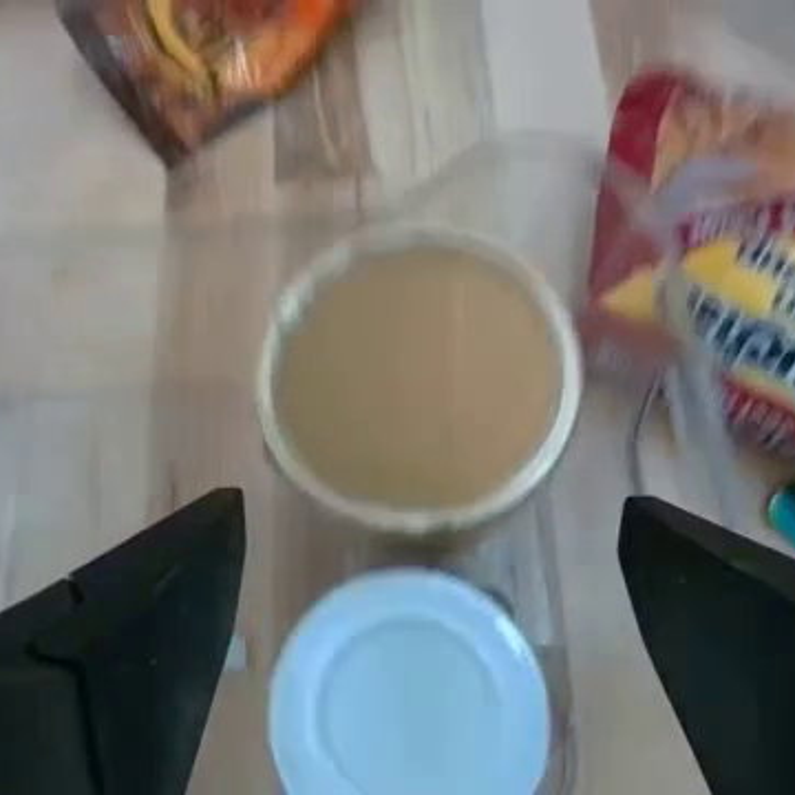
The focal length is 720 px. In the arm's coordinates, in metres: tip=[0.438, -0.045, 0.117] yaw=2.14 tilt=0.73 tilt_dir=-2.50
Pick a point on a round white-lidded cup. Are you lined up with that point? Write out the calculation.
Round white-lidded cup: at (409, 685)
Spot straight below the gripper: (437, 536)
Offset right in the image ≈ -0.006 m
Offset up in the image ≈ -0.024 m
Image right, in the arm's axes = (cos(yaw), sin(yaw)) = (cos(2.14), sin(2.14)) = (-0.539, 0.842)
Image up, in the arm's axes = (-sin(yaw), cos(yaw)) = (-0.842, -0.539)
Move = offset right * image right + offset up * image up = -0.006 * (-0.539, 0.842) + (-0.024) * (-0.842, -0.539) = (0.023, 0.008) m
New position = tip + move = (0.438, -0.045) + (0.023, 0.008) = (0.461, -0.037) m
Length of the move = sqrt(0.023^2 + 0.008^2) = 0.024 m
Lined up (within 0.02 m)? 0.024 >= 0.02, so no
